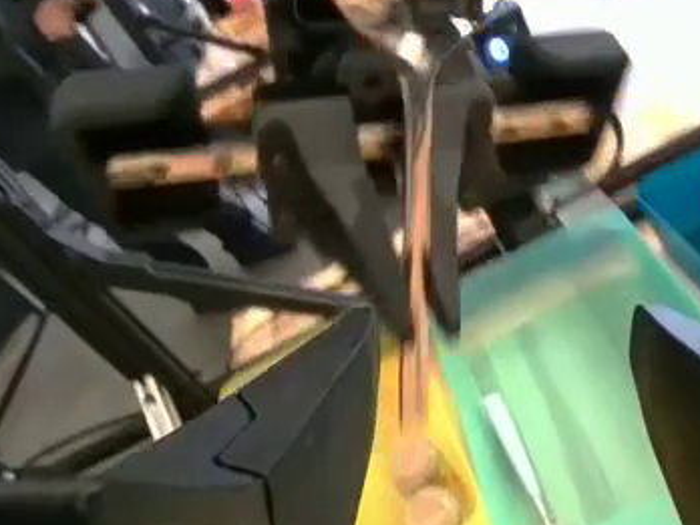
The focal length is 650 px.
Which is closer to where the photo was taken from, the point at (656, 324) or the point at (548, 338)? point at (656, 324)
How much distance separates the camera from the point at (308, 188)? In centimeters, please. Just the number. 20.2
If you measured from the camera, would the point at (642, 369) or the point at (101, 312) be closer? point at (642, 369)
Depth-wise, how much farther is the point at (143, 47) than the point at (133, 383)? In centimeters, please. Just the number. 100.2
